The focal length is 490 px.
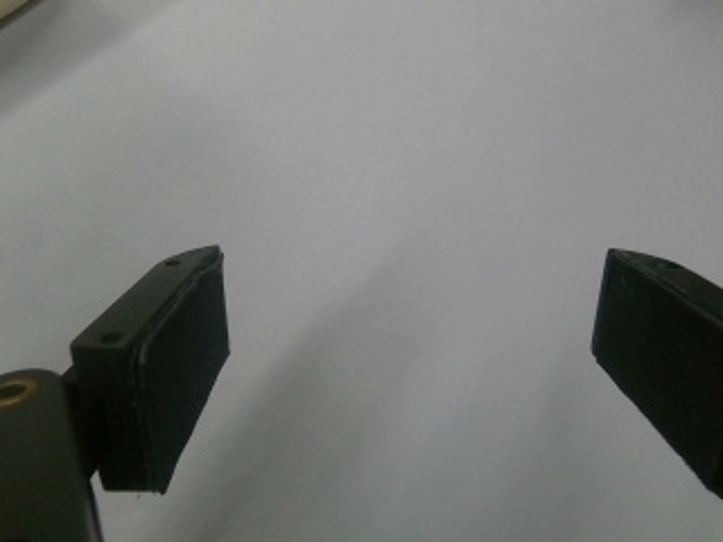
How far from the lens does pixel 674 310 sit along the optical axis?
8.0cm

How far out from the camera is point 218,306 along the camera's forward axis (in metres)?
0.10

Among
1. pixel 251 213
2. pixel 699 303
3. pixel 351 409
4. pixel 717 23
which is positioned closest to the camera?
pixel 699 303

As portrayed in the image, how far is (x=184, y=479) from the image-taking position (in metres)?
0.13

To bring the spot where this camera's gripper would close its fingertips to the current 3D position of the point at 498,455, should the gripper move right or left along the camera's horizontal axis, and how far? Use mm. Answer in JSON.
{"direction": "right", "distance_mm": 30}

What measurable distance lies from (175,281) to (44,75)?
137 mm

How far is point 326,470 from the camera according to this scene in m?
0.13

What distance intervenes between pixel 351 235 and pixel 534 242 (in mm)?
66

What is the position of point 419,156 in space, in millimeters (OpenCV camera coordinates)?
(21, -42, 182)

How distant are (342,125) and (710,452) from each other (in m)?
0.15

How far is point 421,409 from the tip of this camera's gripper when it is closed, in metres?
0.05

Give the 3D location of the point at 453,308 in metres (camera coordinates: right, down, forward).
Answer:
(0.030, 0.012, 0.159)

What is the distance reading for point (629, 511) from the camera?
14.2 centimetres

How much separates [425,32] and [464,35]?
1.7 centimetres

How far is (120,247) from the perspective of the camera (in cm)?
15.1

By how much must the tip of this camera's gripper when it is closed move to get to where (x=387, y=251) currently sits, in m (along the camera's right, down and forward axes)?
(-0.001, -0.008, 0.053)

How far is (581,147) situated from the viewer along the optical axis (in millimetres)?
197

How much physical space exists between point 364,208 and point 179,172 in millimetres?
63

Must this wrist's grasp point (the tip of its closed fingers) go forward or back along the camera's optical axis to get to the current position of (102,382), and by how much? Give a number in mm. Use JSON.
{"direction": "back", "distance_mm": 45}

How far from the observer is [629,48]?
0.23 meters

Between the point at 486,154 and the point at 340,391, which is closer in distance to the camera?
the point at 340,391

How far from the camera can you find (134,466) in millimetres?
70

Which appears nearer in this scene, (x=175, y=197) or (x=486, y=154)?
(x=175, y=197)

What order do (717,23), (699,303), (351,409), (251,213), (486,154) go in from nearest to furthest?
(699,303)
(351,409)
(251,213)
(486,154)
(717,23)

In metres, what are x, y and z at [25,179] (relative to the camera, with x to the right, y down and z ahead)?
(-0.107, -0.029, 0.155)

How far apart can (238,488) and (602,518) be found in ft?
0.34
